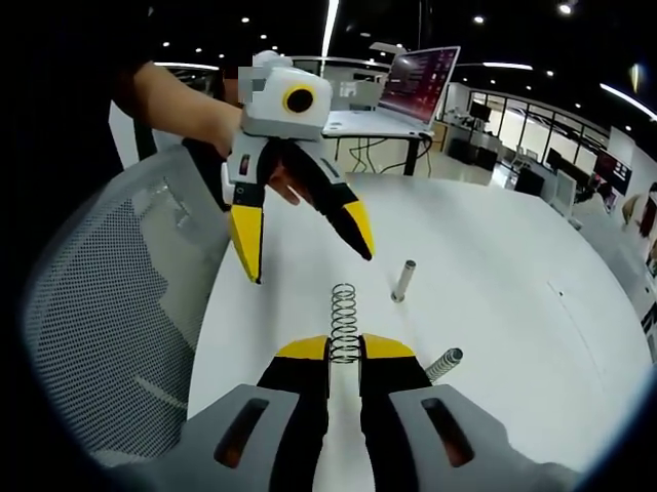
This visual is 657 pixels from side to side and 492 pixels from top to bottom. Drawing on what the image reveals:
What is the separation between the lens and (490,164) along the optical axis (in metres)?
4.06

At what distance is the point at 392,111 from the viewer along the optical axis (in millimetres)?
557

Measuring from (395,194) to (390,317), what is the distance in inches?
13.11

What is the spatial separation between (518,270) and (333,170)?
0.38 metres

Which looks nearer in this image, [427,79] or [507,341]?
[507,341]

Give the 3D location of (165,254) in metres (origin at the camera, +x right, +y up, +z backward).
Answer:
(-0.205, -0.015, -0.200)

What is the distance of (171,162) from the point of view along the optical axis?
224 millimetres

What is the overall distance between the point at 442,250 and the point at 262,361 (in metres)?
0.31

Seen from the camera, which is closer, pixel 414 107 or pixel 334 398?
pixel 334 398

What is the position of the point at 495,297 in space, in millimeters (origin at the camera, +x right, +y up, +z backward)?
(229, -81, -249)

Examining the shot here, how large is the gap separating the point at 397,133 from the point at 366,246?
0.37 m

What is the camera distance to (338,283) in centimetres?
26.4

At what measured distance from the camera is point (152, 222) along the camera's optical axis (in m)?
0.19

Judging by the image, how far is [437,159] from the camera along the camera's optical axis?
158.43 inches

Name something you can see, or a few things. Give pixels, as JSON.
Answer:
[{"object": "spring", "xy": [346, 309]}]

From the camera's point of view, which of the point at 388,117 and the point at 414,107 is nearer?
the point at 414,107

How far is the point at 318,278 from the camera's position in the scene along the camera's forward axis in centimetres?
27.0

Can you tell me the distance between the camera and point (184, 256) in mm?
230
